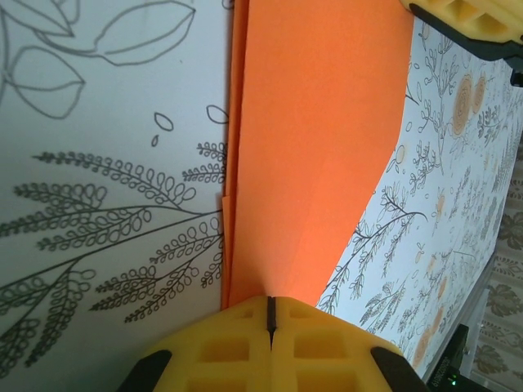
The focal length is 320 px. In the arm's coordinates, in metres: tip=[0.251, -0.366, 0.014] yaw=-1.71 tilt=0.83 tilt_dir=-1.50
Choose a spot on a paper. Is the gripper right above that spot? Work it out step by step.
Paper: pixel (318, 147)
Where the gripper would land: (263, 309)
Gap right in the image ≈ 0.023 m
Gap up in the image ≈ 0.046 m
Image right, in the arm's axes = (cos(yaw), sin(yaw)) = (cos(-1.71), sin(-1.71)) = (-0.139, -0.990)
Image up, in the arm's axes = (-sin(yaw), cos(yaw)) = (0.990, -0.139)
Move = gap right * image right + gap up * image up = 0.023 * (-0.139, -0.990) + 0.046 * (0.990, -0.139) = (0.042, -0.029) m
New position = tip + move = (0.251, -0.366) + (0.042, -0.029) = (0.293, -0.395) m
Length of the move = sqrt(0.042^2 + (-0.029)^2) = 0.051 m
Lined up (within 0.02 m)? 0.051 >= 0.02, so no
